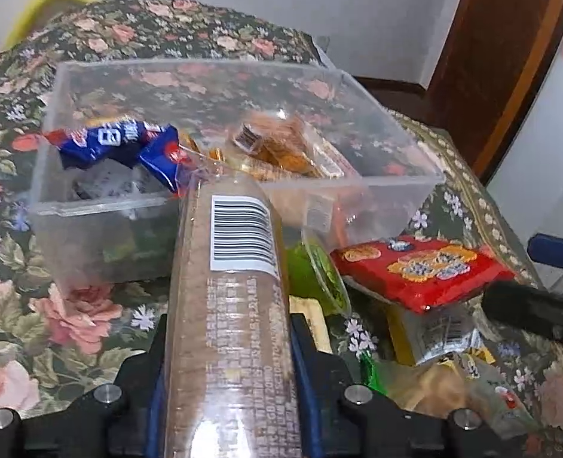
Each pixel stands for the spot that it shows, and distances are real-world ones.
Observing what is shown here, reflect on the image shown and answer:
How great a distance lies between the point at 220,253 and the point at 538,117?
1396 mm

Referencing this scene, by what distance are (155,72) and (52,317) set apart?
0.197 m

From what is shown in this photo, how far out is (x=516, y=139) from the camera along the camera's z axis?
1.152 m

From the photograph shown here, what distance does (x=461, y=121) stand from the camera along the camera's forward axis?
1978 mm

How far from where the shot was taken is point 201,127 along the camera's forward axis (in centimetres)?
31.8

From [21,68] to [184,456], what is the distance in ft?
1.988

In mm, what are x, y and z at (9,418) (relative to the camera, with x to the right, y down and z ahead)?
(-57, 42, 55)

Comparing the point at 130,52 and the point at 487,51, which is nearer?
the point at 130,52

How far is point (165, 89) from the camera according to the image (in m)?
0.274

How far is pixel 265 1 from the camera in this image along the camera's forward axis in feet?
4.877

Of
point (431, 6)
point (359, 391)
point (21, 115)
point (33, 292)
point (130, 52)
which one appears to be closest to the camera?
point (359, 391)

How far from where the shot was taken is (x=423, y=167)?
255 mm

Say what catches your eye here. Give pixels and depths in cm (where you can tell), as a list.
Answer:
- long clear-wrapped cracker pack (232, 335)
- clear plastic bin (105, 233)
- blue wrapper (121, 140): 15.4 cm

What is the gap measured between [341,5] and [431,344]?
190.3cm

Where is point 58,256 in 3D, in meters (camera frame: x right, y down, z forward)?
(-0.112, 0.014, 0.160)

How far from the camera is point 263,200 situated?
0.129 meters

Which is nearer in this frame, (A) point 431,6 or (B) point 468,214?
(B) point 468,214

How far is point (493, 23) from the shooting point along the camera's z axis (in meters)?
1.579
